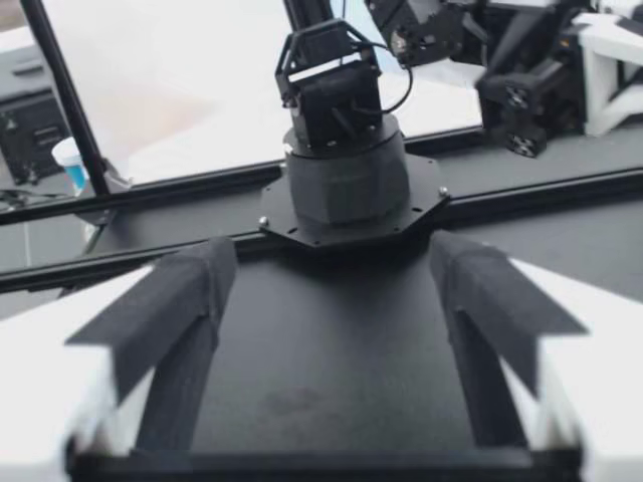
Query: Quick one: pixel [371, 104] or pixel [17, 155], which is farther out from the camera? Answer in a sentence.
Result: Pixel [17, 155] is further away.
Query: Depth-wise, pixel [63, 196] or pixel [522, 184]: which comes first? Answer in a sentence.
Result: That's pixel [522, 184].
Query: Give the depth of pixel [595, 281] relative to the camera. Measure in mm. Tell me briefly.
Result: Looks like 554mm.
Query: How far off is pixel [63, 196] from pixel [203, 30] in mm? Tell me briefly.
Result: Best guess: 298mm.
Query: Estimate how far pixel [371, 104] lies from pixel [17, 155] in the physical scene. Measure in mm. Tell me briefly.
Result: Around 2880mm, point to point.
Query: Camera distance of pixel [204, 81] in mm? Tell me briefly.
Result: About 813mm from the camera.
